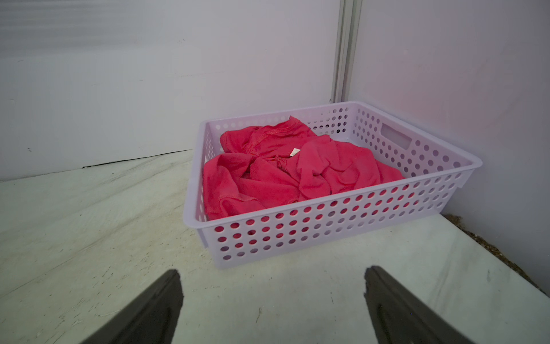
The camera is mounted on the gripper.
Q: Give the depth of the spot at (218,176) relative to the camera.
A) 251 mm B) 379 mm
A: A) 251 mm
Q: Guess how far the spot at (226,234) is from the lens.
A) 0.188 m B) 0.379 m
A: A) 0.188 m
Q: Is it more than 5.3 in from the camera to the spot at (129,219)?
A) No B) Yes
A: B) Yes
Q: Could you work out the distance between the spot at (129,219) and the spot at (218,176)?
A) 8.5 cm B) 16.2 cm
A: B) 16.2 cm
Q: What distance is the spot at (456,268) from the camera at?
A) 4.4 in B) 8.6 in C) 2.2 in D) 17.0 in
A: B) 8.6 in
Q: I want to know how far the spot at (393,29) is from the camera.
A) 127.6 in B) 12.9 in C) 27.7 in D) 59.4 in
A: B) 12.9 in
